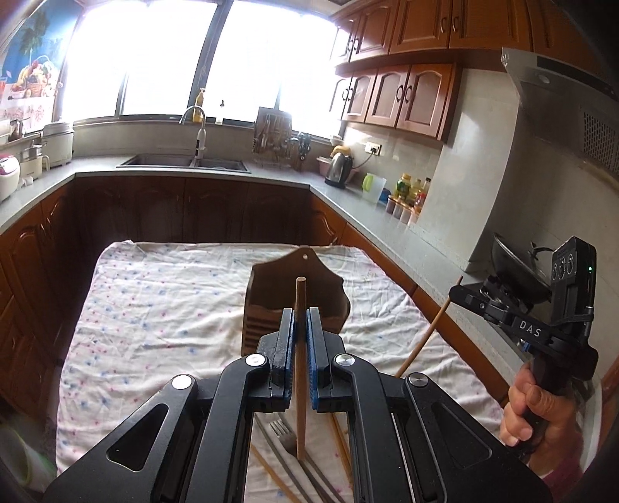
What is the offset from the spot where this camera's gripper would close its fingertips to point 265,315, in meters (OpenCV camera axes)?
(-0.044, 0.050, 0.189)

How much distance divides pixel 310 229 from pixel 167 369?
1.152 m

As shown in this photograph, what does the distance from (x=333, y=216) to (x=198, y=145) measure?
103.3cm

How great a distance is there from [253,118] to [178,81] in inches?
28.57

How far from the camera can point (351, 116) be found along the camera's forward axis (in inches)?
56.44

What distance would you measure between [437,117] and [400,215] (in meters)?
0.555

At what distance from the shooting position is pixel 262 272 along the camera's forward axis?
0.356 meters

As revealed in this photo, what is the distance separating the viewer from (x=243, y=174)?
1.244 metres

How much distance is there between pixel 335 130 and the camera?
77.35 inches

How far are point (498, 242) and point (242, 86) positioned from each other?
1.953m

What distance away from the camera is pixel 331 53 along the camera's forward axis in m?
1.392

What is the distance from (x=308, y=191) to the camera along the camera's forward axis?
138.3 centimetres

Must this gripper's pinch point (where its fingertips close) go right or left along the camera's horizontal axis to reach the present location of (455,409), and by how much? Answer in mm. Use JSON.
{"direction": "right", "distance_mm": 48}

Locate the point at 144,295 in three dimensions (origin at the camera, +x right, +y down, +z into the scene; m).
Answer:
(-0.312, 0.084, 0.410)

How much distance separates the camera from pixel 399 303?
23.44 inches

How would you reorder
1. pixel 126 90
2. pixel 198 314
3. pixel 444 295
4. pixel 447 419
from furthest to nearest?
1. pixel 126 90
2. pixel 444 295
3. pixel 198 314
4. pixel 447 419

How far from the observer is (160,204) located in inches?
44.44

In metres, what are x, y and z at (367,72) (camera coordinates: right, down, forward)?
(0.469, -1.213, 1.207)

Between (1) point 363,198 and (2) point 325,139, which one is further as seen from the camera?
(2) point 325,139

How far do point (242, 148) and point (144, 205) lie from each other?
85.7 cm

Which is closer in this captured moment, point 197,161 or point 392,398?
point 392,398

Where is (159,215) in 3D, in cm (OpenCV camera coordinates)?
(-76.5, -21.4, 115.5)

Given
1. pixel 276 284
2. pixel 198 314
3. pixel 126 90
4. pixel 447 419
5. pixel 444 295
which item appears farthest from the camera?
pixel 126 90

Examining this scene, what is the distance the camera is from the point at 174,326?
0.371 m

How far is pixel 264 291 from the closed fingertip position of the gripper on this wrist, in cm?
22.6

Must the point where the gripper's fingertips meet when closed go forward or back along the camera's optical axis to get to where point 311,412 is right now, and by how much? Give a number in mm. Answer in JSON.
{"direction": "forward", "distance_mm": 167}

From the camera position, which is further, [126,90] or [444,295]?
[126,90]
